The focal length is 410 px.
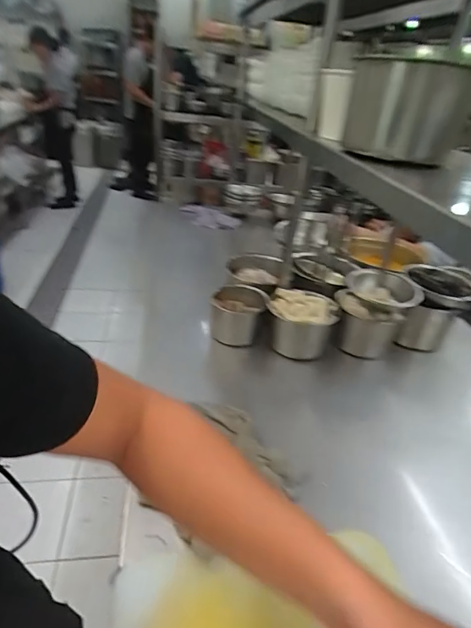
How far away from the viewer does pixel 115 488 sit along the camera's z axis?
4.763ft

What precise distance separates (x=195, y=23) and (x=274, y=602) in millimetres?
1894

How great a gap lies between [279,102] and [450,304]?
679 mm

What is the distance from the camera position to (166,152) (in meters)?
2.21

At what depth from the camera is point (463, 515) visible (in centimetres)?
80.1

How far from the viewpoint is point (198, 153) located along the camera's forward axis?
211.9 centimetres

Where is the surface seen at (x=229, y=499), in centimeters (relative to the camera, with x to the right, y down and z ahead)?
(-0.5, 14.2, 31.1)

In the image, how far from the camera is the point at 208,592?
462mm

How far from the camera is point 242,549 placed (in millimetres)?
300

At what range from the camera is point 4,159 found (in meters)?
2.41

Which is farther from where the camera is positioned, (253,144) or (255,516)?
(253,144)

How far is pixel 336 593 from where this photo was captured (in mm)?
259

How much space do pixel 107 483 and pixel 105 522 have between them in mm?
129

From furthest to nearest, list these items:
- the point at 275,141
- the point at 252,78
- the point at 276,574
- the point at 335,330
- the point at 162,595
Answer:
the point at 275,141 → the point at 252,78 → the point at 335,330 → the point at 162,595 → the point at 276,574

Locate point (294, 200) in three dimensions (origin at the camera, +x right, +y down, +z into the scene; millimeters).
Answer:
(236, -456, 1633)

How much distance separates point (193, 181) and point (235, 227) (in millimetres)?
754

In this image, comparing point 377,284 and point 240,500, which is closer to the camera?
point 240,500

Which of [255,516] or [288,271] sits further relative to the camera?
[288,271]

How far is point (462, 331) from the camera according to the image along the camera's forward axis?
107.9cm

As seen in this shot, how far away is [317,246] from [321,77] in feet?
2.13

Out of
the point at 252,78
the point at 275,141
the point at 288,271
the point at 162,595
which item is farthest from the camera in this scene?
the point at 275,141

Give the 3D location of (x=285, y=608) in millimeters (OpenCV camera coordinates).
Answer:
(55, 325, 447)

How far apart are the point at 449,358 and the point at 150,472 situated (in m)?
0.92
